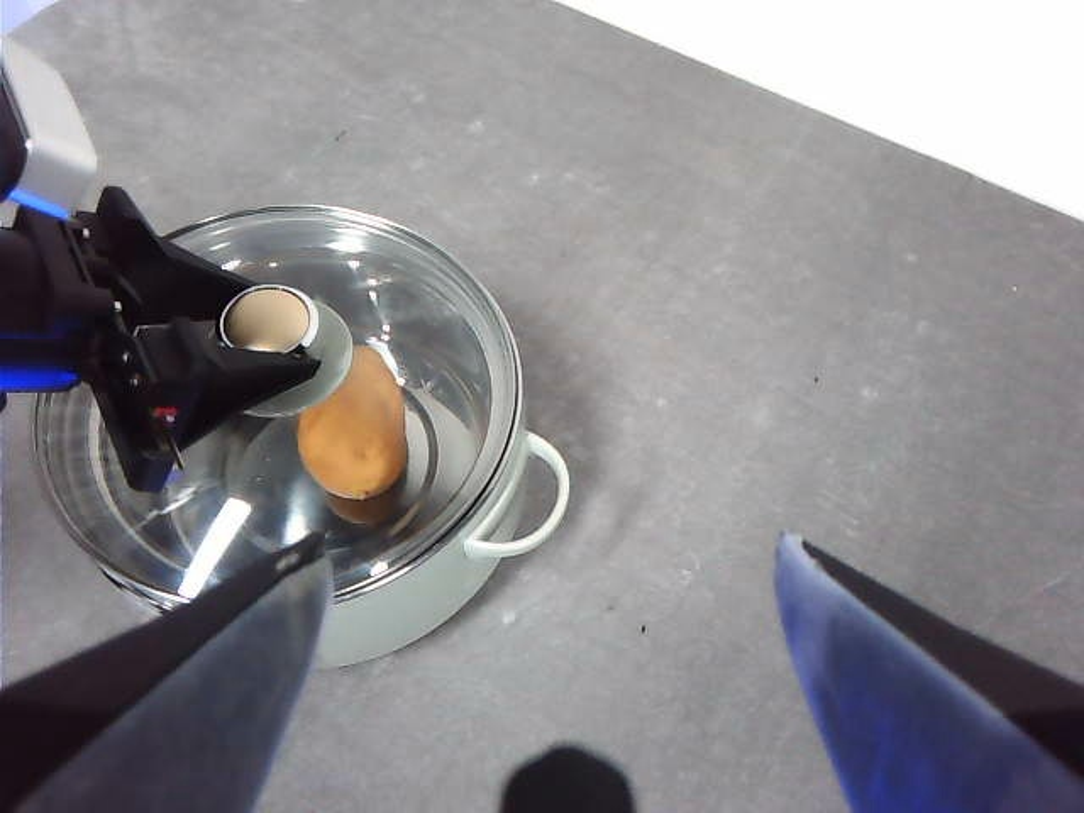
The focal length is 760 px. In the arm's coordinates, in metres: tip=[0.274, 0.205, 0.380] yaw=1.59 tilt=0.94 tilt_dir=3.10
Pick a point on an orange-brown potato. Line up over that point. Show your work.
Orange-brown potato: pixel (353, 432)
Spot straight below the gripper: (488, 789)
Gap right in the image ≈ -0.089 m
Gap up in the image ≈ 0.166 m
Image right, in the arm's axes = (cos(yaw), sin(yaw)) = (cos(1.59), sin(1.59)) = (-0.019, 1.000)
Image up, in the arm's axes = (-sin(yaw), cos(yaw)) = (-1.000, -0.019)
Move = gap right * image right + gap up * image up = -0.089 * (-0.019, 1.000) + 0.166 * (-1.000, -0.019) = (-0.164, -0.092) m
New position = tip + move = (0.274, 0.205) + (-0.164, -0.092) = (0.110, 0.113) m
Length of the move = sqrt((-0.164)^2 + (-0.092)^2) = 0.188 m
Lined up before moving (within 0.02 m)? 0.188 >= 0.02, so no
